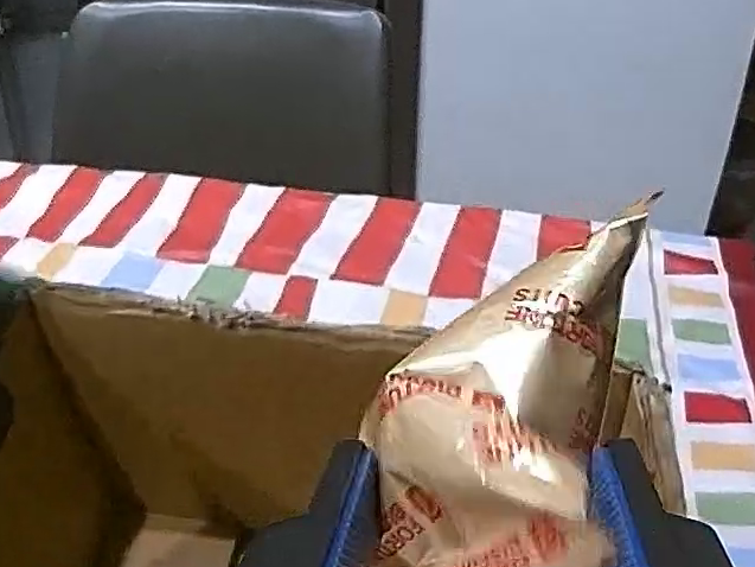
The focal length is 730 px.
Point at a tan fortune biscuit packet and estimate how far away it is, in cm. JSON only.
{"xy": [482, 428], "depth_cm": 10.6}
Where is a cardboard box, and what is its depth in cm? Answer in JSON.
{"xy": [186, 439], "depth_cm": 27.5}
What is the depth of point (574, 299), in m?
0.117
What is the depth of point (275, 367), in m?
0.243
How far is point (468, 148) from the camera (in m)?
1.403
